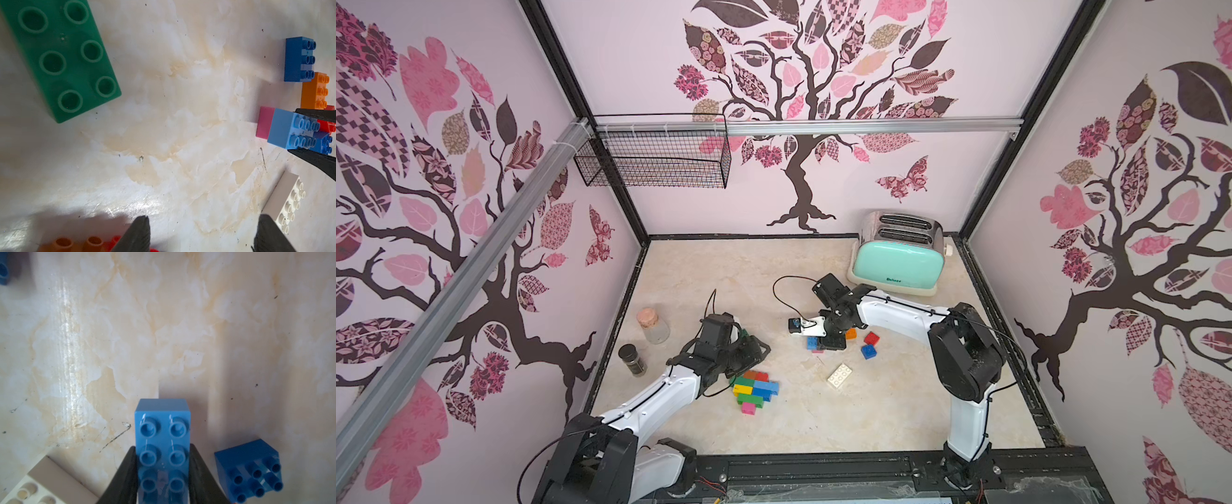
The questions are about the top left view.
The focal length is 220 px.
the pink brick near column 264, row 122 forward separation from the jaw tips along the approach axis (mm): 131
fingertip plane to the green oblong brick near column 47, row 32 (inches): 1.1
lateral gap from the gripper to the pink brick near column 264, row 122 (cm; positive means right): 6.6
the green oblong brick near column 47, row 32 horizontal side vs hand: left
